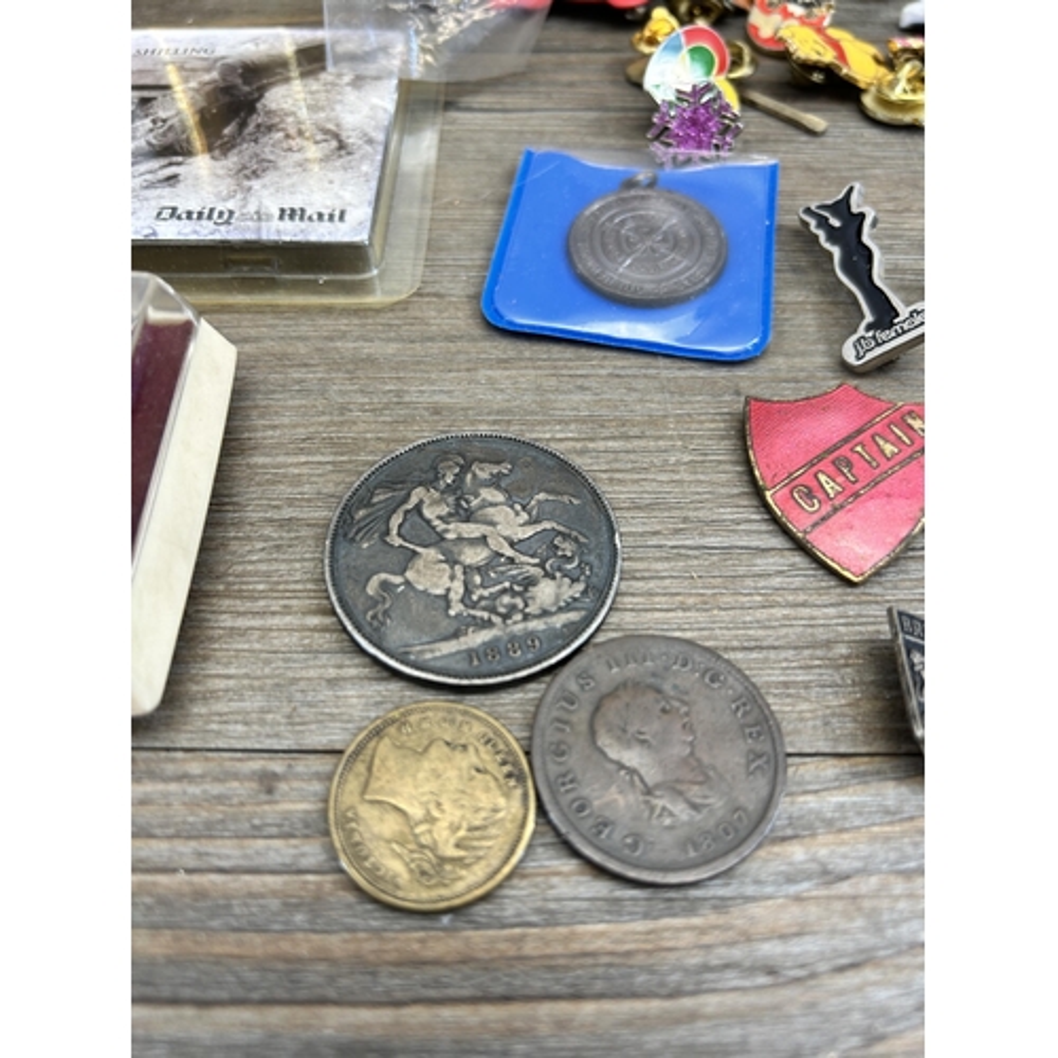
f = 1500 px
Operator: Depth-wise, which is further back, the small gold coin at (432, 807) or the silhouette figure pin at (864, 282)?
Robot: silhouette figure pin
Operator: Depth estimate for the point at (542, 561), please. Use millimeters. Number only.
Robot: 197
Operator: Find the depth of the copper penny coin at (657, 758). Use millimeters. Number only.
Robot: 181
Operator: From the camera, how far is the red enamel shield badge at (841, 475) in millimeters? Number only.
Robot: 203
